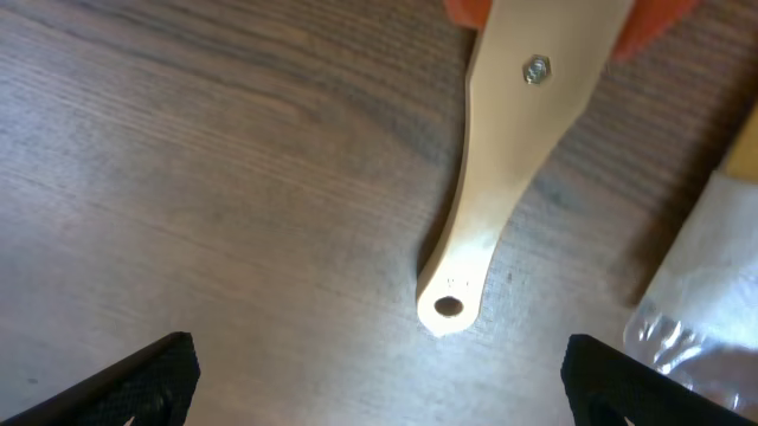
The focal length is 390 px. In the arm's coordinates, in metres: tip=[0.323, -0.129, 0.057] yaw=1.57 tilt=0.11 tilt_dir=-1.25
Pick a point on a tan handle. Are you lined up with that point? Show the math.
Tan handle: at (559, 33)
Going straight down, the gripper lands at: (393, 225)
Offset right in the picture ≈ 0.044 m
Offset up in the picture ≈ 0.070 m
Picture right, in the arm's axes = (cos(yaw), sin(yaw)) = (cos(1.57), sin(1.57)) = (0.001, 1.000)
Picture up, in the arm's axes = (-sin(yaw), cos(yaw)) = (-1.000, 0.001)
Move = offset right × picture right + offset up × picture up = 0.044 × (0.001, 1.000) + 0.070 × (-1.000, 0.001) = (-0.070, 0.044) m
Goal = tip + move = (0.323, -0.129) + (-0.070, 0.044) = (0.253, -0.085) m
Distance to move = √((-0.070)² + 0.044²) = 0.083 m
Lined up (within 0.02 m)? 0.083 ≥ 0.02, so no
